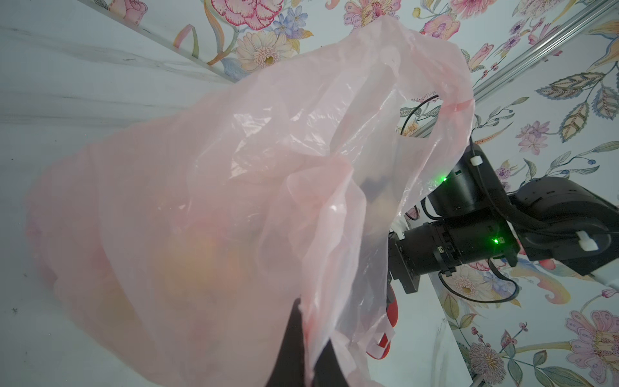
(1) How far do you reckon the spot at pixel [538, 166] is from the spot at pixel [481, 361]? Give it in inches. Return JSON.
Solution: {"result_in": 22}
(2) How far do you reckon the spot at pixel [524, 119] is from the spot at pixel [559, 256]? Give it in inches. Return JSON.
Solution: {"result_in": 27}
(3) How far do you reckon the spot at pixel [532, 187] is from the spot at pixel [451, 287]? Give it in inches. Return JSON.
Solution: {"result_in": 25}
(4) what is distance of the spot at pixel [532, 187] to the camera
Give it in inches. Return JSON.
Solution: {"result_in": 9}
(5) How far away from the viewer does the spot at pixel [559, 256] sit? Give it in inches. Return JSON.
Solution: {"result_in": 8}
